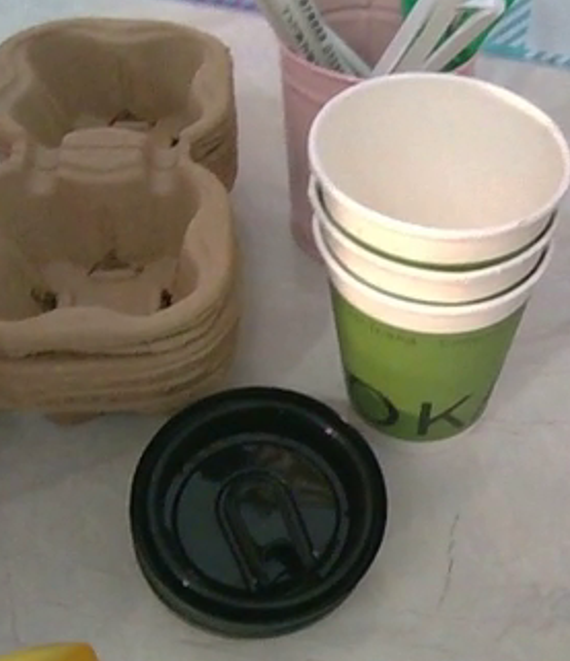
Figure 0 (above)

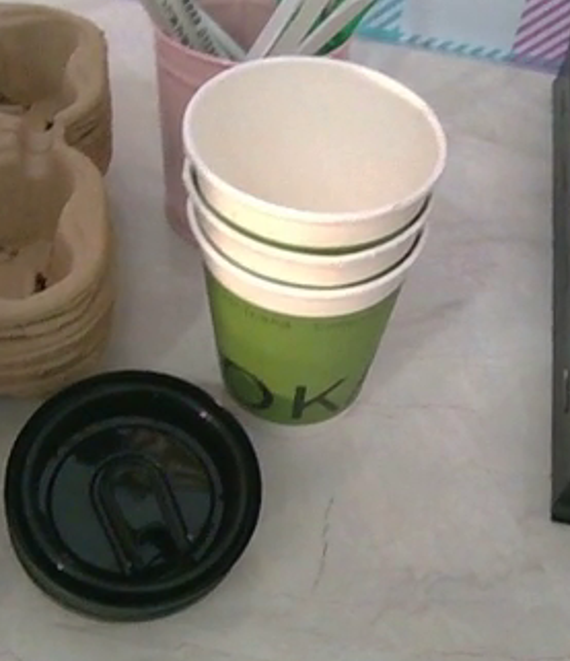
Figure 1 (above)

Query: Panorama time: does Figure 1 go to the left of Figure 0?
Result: No
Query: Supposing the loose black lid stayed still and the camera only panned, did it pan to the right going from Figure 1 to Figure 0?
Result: No
